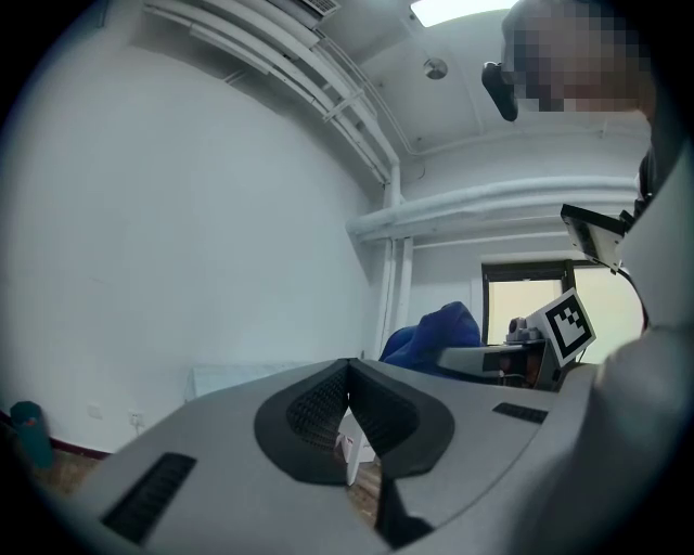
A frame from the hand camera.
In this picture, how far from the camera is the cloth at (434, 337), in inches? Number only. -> 6.5
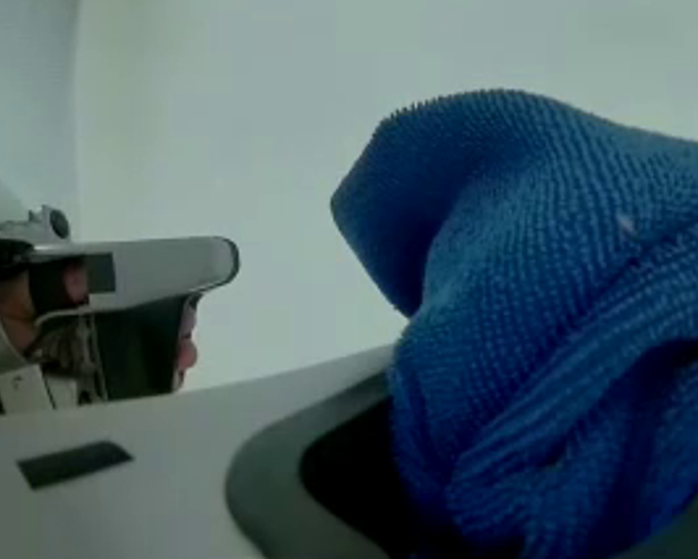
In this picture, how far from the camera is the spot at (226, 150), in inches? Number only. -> 47.0
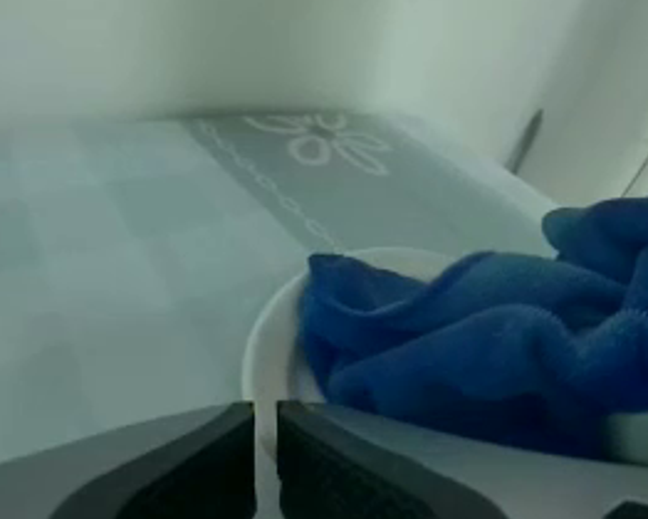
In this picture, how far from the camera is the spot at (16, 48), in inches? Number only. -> 7.0
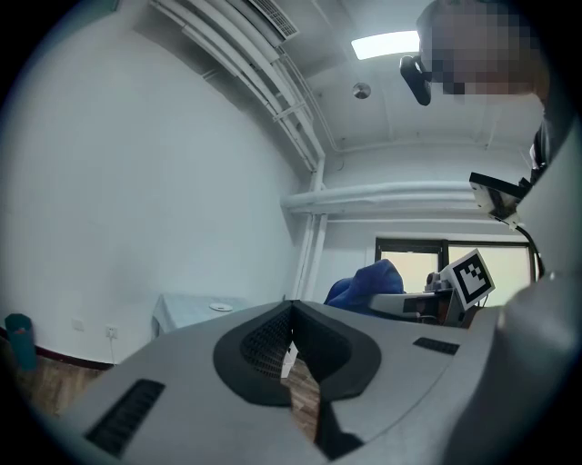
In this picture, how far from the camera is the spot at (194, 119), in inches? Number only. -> 32.8
